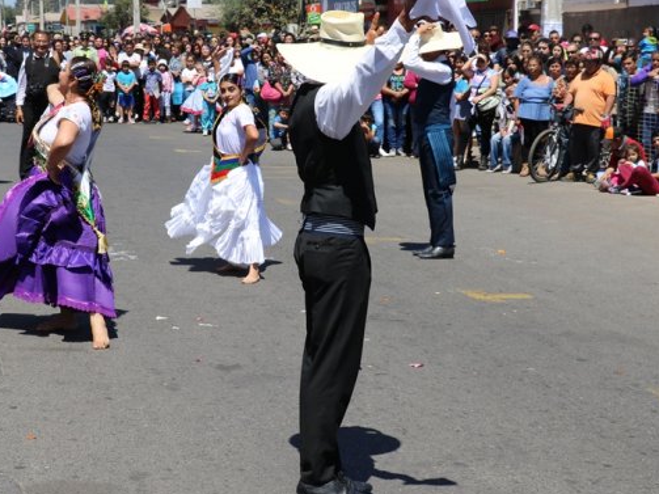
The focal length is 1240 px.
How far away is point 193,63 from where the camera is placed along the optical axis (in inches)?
1192

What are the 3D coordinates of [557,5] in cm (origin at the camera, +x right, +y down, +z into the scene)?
(384, -406, 2097)

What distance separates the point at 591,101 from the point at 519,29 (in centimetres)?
1545

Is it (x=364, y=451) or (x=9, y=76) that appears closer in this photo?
(x=364, y=451)

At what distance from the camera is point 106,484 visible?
16.9ft

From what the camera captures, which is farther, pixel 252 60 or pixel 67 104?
pixel 252 60

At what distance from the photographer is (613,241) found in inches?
489

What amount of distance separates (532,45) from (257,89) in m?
6.00

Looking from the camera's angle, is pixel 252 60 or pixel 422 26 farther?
pixel 252 60

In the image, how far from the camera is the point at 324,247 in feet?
16.3

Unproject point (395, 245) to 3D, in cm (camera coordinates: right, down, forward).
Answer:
(62, -1, 1182)

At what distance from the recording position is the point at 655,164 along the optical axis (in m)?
16.4

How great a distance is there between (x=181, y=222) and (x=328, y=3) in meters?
48.2

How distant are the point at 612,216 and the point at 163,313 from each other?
7083mm

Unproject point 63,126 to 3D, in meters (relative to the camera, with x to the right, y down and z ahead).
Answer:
(-1.60, -0.73, 7.40)

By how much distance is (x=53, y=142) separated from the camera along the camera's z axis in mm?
7548

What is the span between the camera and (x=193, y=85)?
29.2 meters

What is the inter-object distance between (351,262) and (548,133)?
13.0 m

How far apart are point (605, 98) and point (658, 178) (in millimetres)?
1552

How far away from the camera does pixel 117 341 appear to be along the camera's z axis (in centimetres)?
773

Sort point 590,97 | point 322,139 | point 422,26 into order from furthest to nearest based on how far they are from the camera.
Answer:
point 590,97 → point 422,26 → point 322,139

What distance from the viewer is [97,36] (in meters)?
37.4

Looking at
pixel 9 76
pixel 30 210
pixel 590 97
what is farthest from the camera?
pixel 9 76
